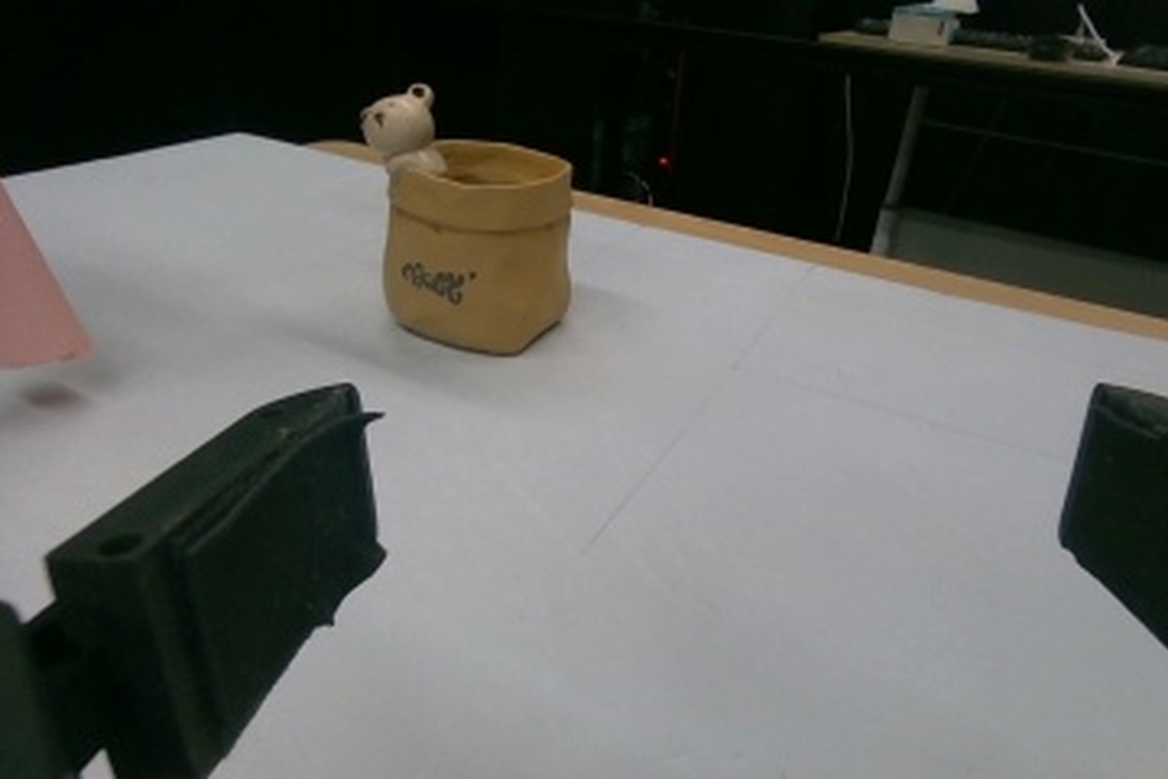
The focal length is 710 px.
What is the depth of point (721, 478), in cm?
25.0
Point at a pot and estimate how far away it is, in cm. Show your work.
Pixel: (475, 241)
Edges: (388, 244), (566, 250)
Apparent size = √((566 - 388)² + (250 - 244)²) = 178 px
Physical size ≈ 7.6 cm
Distance from the camera = focal length × physical size / apparent size = 710 × 7.6 / 178 = 30.3 cm
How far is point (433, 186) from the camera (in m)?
0.279
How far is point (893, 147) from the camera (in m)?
1.574
